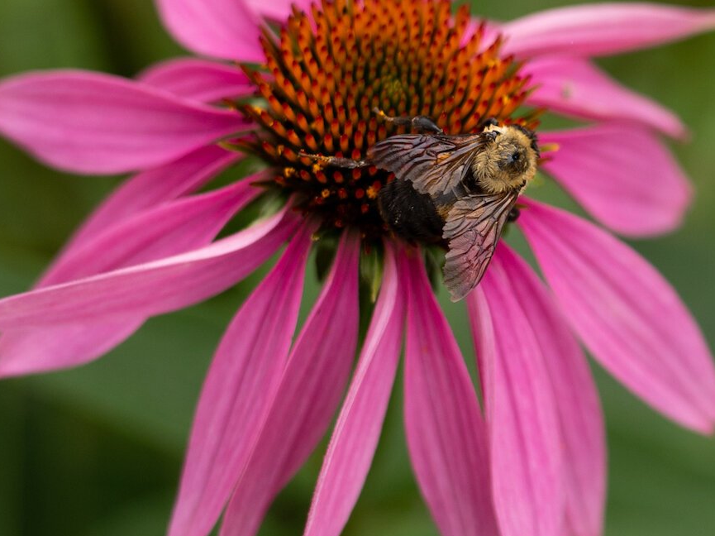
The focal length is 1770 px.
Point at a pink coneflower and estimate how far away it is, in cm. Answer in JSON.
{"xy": [293, 137], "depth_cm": 20.0}
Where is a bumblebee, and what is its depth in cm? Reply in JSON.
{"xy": [451, 190], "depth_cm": 19.2}
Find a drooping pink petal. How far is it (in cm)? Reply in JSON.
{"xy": [352, 438], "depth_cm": 17.7}
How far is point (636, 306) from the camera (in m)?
0.197
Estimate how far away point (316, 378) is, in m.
0.189
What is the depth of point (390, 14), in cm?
21.4
